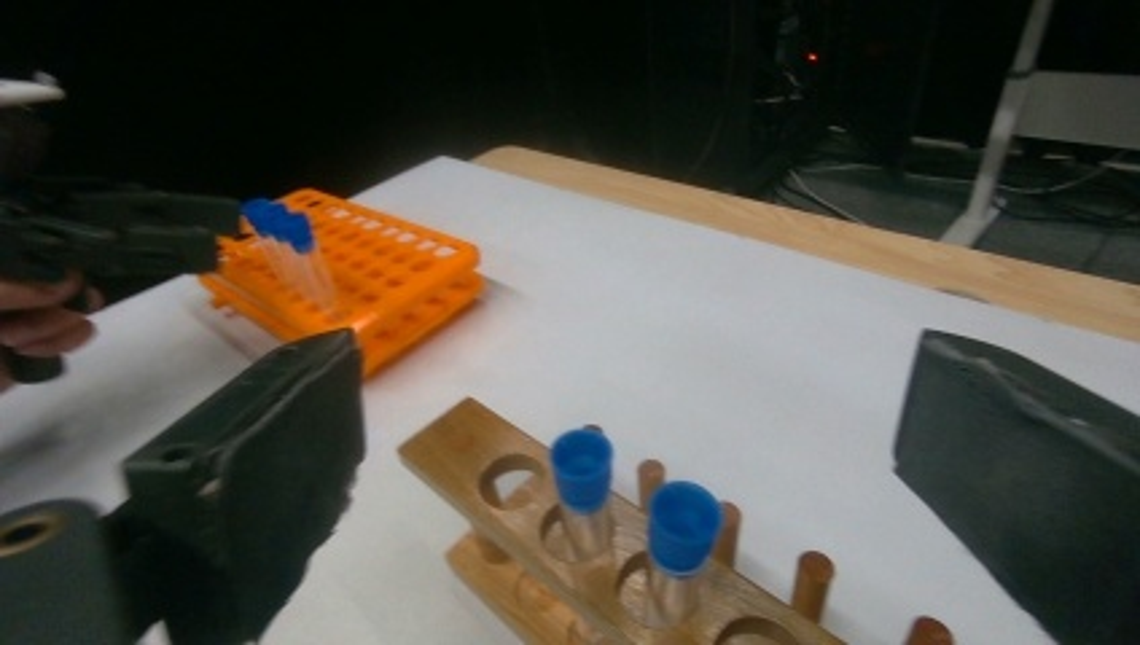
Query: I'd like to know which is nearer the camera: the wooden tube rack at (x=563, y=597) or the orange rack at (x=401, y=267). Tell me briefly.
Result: The wooden tube rack, by the look of it.
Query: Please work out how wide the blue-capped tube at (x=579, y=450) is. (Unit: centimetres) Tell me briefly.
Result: 1.2 cm wide.
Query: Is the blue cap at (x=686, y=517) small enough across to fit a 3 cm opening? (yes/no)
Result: yes
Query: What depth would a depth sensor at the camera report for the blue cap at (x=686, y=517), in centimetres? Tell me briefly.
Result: Looks like 13.3 cm.
